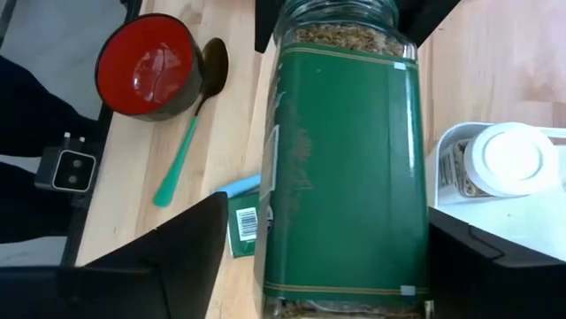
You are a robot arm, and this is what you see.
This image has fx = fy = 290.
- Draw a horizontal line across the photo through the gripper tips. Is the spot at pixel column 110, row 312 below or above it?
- below
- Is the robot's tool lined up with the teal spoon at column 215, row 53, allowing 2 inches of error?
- no
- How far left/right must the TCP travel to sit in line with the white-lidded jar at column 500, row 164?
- 11.9 centimetres right
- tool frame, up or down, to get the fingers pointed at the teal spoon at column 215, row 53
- up
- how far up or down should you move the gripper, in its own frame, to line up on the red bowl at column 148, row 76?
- 2.7 centimetres up
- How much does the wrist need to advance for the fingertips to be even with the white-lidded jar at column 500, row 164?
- around 6.0 centimetres
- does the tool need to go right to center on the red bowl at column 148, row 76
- no
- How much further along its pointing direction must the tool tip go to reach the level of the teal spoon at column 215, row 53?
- around 24.5 centimetres
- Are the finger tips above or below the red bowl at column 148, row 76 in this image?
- below
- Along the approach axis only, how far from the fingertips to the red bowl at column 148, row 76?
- around 24.1 centimetres
